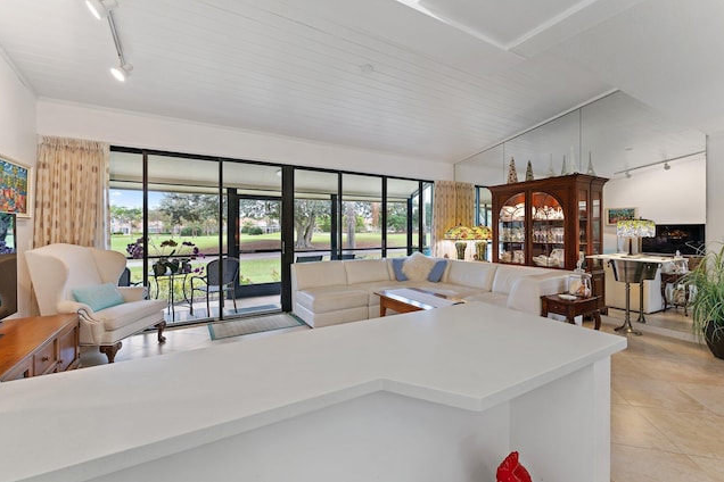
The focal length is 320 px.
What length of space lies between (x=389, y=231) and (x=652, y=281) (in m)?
3.72

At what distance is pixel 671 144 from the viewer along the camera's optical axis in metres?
3.77

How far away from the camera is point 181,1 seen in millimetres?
2433

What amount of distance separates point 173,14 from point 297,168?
259 cm

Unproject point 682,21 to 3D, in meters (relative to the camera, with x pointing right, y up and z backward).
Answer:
(1.67, 1.15, -1.69)

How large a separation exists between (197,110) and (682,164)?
18.6 feet

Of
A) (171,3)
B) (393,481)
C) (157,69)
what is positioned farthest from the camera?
(157,69)

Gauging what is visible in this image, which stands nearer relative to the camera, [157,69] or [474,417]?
[474,417]

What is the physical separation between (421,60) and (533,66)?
120 cm

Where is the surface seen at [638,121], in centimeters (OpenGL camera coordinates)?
(338, 147, -397)

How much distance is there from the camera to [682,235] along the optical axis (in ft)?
12.2

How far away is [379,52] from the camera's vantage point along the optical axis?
3121mm

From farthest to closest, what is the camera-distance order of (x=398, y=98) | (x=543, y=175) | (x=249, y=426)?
(x=543, y=175) > (x=398, y=98) > (x=249, y=426)

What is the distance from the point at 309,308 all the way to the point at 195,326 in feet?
5.03

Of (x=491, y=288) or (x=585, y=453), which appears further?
(x=491, y=288)

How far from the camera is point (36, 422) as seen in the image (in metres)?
0.62

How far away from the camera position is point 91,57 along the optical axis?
295 cm

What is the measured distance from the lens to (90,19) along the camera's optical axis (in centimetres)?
255

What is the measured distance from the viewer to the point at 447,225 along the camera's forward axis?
625 centimetres

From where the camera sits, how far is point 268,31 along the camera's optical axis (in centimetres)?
276

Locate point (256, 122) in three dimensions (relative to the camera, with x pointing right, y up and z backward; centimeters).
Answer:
(-140, 158, -429)

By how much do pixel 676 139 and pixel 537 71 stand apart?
183 centimetres

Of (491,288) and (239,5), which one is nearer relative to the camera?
(239,5)
